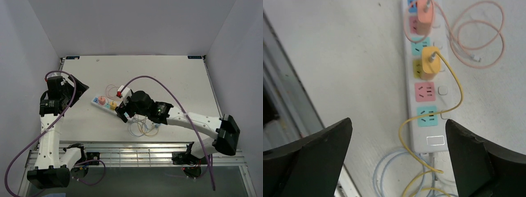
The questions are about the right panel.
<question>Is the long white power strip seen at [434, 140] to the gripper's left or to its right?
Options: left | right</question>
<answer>right</answer>
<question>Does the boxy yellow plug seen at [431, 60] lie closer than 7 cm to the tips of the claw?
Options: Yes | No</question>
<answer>No</answer>
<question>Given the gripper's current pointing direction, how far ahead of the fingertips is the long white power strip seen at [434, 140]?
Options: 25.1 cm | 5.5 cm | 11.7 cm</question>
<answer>5.5 cm</answer>
